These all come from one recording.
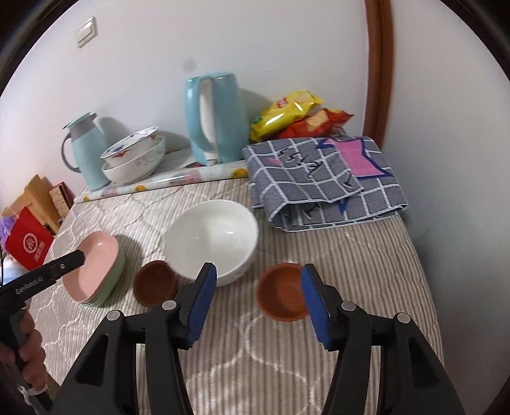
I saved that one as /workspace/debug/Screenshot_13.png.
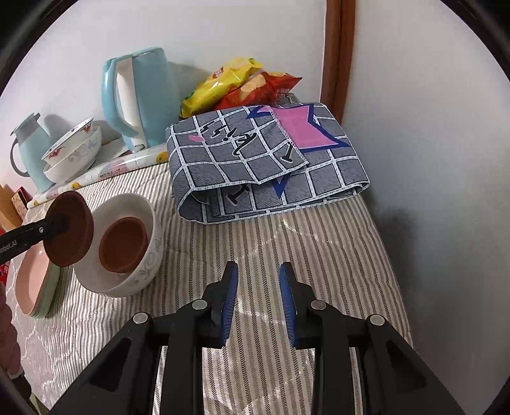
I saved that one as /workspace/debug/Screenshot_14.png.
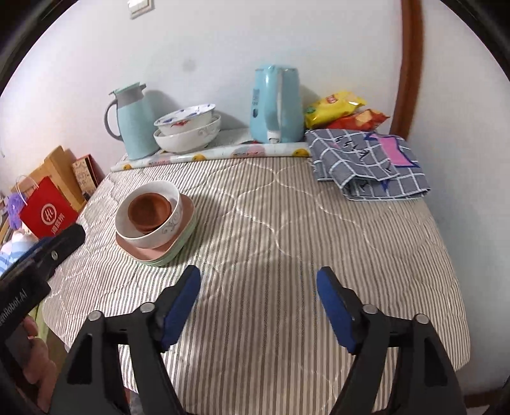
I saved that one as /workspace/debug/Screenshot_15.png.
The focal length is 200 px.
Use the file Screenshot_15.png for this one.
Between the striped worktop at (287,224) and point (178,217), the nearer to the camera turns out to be point (178,217).
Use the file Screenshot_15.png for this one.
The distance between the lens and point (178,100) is 512 mm.
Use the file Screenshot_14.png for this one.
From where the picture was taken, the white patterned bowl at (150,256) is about 156 mm away.
